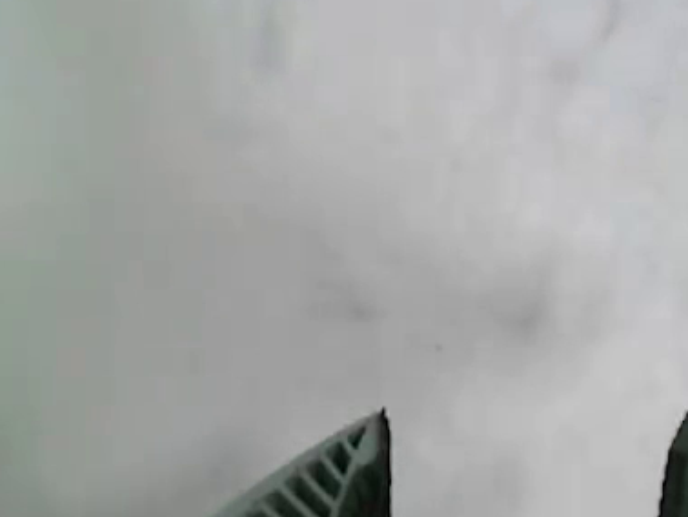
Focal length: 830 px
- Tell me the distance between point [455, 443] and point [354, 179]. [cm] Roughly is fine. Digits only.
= 5
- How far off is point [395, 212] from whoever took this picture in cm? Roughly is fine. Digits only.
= 14
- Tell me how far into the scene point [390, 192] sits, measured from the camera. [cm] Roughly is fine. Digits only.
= 14
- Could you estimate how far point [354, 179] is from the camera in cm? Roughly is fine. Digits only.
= 14
